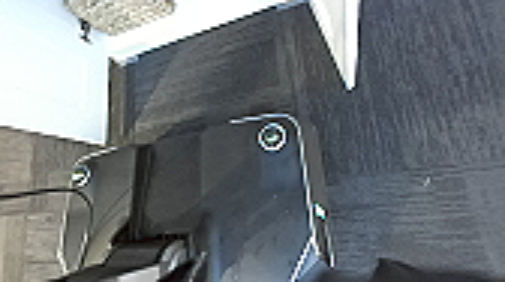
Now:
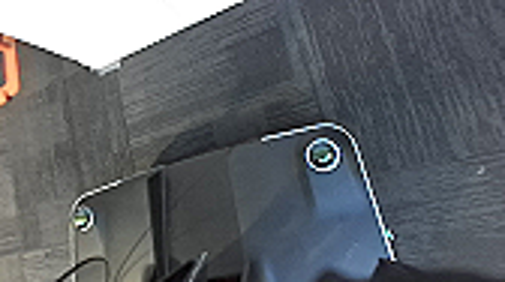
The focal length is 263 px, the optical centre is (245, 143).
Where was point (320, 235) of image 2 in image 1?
[260, 202]
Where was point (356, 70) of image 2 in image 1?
[331, 83]
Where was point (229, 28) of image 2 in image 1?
[233, 37]
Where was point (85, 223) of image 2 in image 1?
[82, 178]
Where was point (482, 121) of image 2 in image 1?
[432, 138]
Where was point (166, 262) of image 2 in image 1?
[140, 217]
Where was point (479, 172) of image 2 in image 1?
[425, 183]
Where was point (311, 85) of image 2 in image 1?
[291, 92]
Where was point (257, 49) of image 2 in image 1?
[251, 58]
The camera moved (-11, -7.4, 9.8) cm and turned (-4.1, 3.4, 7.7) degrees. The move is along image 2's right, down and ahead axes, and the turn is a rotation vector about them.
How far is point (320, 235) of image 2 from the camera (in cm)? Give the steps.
Match in image 1: (260, 202)
Lens distortion: small
Corrected for the turn = (260, 202) rotated by (4.1, -3.4, -7.7) degrees = (251, 181)
Disparity in x = 251 − 320 = -69 px
Pixels from centre = 251 − 245 = 6 px
Depth = (focal length × move right − pixels from centre × move ahead) ÷ disparity = (263 × (-11) − 6 × 9.8) ÷ (-69) = (-2893 − 58.8) ÷ (-69) = -2951.8 ÷ (-69) = 42.8 cm
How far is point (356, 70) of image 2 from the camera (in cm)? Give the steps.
Match in image 1: (331, 83)
Lens distortion: small
Corrected for the turn = (331, 83) rotated by (4.1, -3.4, -7.7) degrees = (306, 54)
Disparity in x = 306 − 356 = -50 px
Pixels from centre = 306 − 245 = 61 px
Depth = (focal length × move right − pixels from centre × move ahead) ÷ disparity = (263 × (-11) − 61 × 9.8) ÷ (-50) = (-2893 − 597.8) ÷ (-50) = -3490.8 ÷ (-50) = 69.8 cm
